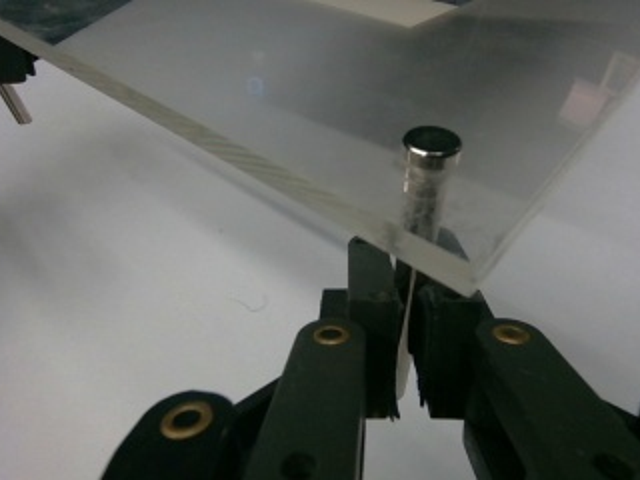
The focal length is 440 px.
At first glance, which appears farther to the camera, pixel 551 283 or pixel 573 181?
pixel 573 181

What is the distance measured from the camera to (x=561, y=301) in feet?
0.443

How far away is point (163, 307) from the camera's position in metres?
0.193

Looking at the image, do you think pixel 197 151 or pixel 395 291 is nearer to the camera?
pixel 395 291

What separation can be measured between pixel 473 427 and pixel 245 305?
0.122 meters

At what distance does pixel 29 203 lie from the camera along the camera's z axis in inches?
11.41

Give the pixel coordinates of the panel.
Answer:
[287,111]

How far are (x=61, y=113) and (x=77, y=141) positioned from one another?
0.062m

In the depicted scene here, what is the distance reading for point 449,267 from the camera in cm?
7.1

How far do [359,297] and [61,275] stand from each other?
20.9 centimetres

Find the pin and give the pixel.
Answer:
(429,151)

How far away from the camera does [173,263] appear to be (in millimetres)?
209

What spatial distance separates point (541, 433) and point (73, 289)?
0.226m

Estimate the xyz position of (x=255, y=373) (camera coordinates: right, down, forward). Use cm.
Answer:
(-2.3, 4.7, 15.8)

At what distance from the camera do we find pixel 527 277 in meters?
0.144

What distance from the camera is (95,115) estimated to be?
34.5 centimetres

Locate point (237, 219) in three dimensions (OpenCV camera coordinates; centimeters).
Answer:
(-3.9, -1.0, 21.4)

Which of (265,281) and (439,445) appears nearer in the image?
(439,445)

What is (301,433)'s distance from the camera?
0.164ft
